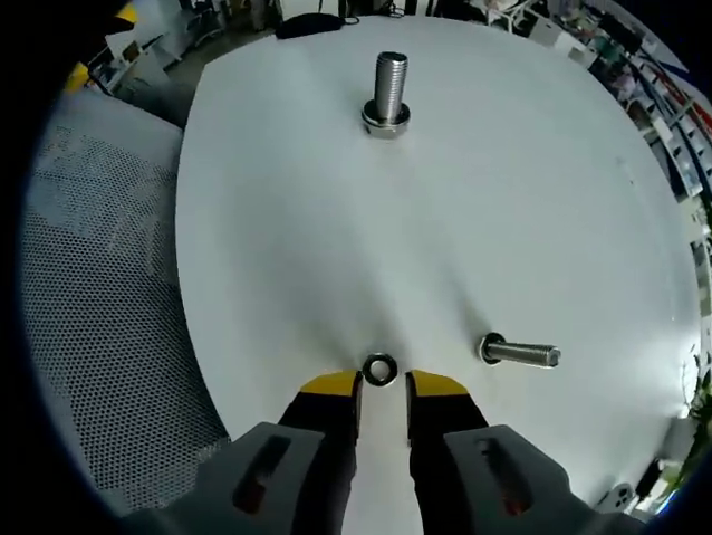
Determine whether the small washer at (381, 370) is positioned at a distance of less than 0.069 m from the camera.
No.

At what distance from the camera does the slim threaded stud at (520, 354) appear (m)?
0.084 m.

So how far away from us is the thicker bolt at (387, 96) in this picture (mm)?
127 mm.

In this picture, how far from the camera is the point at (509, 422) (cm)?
11.0 cm.

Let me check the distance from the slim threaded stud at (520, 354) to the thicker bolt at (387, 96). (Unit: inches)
6.7 in.

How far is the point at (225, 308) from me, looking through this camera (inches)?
5.3 in.

